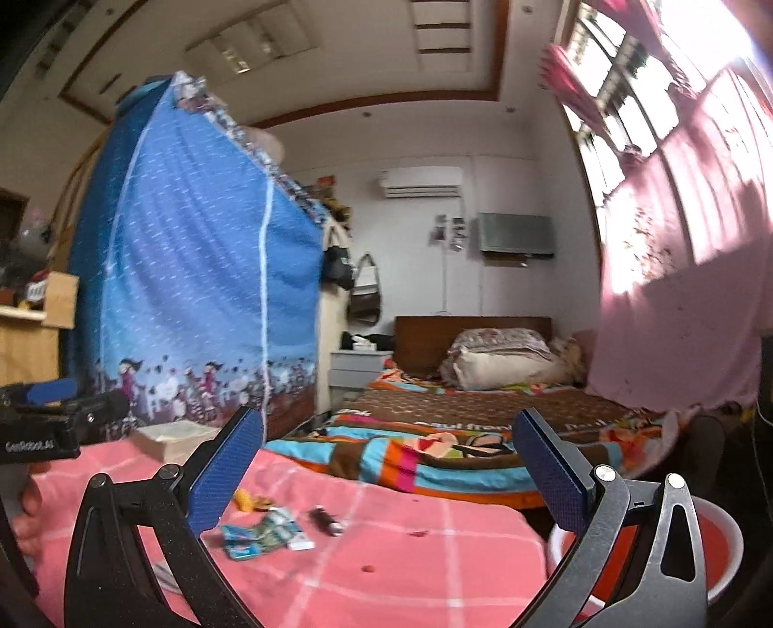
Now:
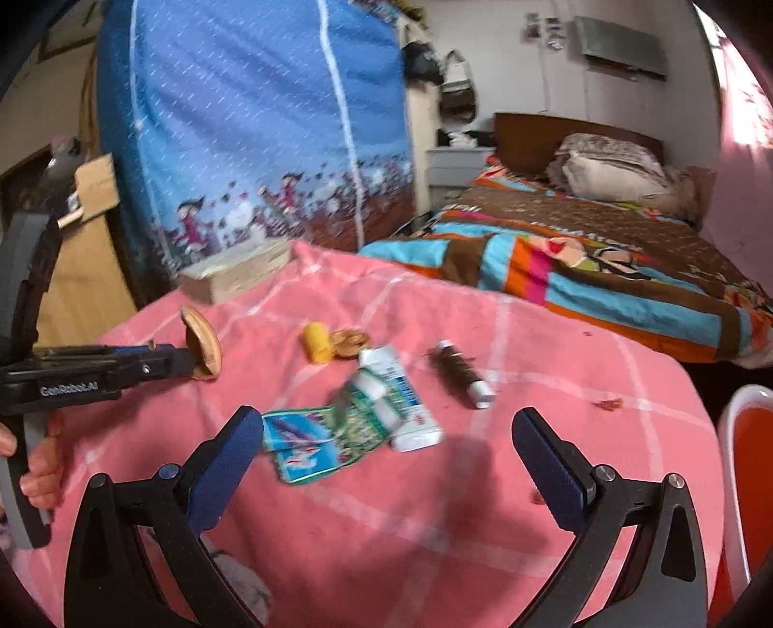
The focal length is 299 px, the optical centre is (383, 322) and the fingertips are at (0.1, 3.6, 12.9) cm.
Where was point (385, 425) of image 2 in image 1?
[284, 538]
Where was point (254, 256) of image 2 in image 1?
[193, 436]
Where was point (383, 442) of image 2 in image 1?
[283, 545]
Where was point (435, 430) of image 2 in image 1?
[311, 542]
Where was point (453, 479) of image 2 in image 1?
[320, 561]
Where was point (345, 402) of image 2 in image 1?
[263, 524]
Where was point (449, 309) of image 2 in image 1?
[323, 490]
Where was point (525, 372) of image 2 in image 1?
[366, 521]
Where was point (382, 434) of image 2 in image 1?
[283, 541]
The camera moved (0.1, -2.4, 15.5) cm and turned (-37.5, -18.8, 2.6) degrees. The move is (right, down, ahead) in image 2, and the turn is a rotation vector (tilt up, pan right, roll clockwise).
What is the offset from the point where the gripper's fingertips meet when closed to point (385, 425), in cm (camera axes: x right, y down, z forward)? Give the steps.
Match in image 1: (284, 538)
Lens distortion: too large to triangulate
Depth ≈ 12.9 cm
Right of the camera ≈ 0.1 cm
Down from the camera ≈ 4.6 cm
Offset = (right, down, depth) - fingertips = (0.1, 4.6, 12.9) - (0.1, 3.6, 12.9) = (0.0, 1.0, 0.0) cm
Would the fingertips close on that exact spot? yes
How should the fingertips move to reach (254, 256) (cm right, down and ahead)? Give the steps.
Match in image 1: (193, 436)
Lens distortion: too large to triangulate
Depth ≈ 30.9 cm
Right of the camera ≈ -14.6 cm
Down from the camera ≈ -7.5 cm
Offset = (right, down, depth) - fingertips = (-14.6, -7.5, 30.9) - (0.1, 3.6, 12.9) = (-14.7, -11.1, 18.0) cm
Would the fingertips close on that exact spot? no
